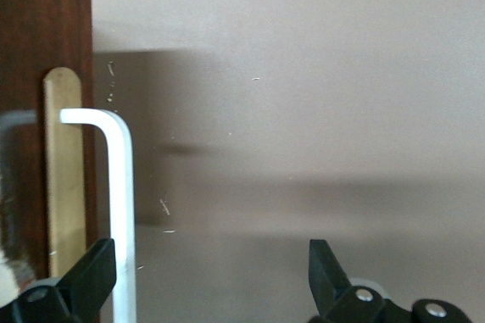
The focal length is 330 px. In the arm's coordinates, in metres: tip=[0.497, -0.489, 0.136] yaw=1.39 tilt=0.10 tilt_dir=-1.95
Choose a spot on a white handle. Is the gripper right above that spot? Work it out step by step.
White handle: pixel (120, 197)
Spot straight below the gripper: (238, 179)
Offset right in the image ~ -0.044 m
Offset up in the image ~ 0.026 m, ignoring height (the point only appears below the landing spot because of the viewpoint)
Image right, in the arm's axes = (cos(yaw), sin(yaw)) = (cos(1.39), sin(1.39)) = (0.180, 0.984)
Image up, in the arm's axes = (-sin(yaw), cos(yaw)) = (-0.984, 0.180)
Move = offset right * image right + offset up * image up = -0.044 * (0.180, 0.984) + 0.026 * (-0.984, 0.180) = (-0.034, -0.039) m
Goal = tip + move = (0.497, -0.489) + (-0.034, -0.039) = (0.463, -0.528) m
Length of the move = sqrt((-0.034)**2 + (-0.039)**2) = 0.052 m
Lined up (within 0.02 m)? 0.052 >= 0.02, so no
